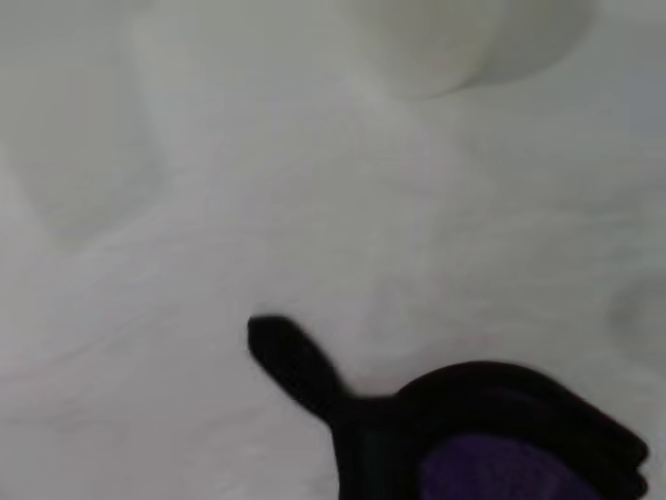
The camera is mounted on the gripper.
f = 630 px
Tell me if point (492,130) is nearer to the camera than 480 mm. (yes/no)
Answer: yes
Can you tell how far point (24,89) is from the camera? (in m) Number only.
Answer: 0.233
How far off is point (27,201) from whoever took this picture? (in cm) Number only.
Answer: 22.1
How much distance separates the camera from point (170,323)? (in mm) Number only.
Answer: 204
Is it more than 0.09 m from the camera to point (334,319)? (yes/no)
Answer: yes
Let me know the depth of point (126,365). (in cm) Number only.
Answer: 20.3
